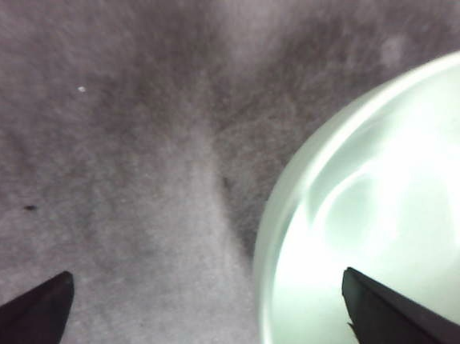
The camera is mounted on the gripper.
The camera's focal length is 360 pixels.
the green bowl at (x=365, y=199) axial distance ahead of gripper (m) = 0.035
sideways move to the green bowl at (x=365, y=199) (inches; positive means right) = 2.5
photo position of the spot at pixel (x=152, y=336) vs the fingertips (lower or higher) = lower
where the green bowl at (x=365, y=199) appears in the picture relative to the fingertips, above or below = above
